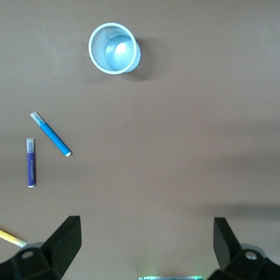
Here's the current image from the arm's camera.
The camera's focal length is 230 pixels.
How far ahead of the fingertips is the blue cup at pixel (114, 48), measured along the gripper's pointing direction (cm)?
35.9
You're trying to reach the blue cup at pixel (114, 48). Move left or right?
left
